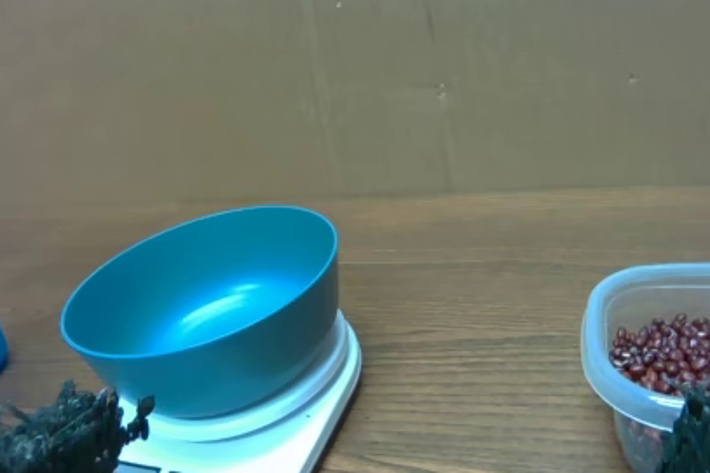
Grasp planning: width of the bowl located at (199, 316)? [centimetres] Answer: 13.8 cm, roughly.
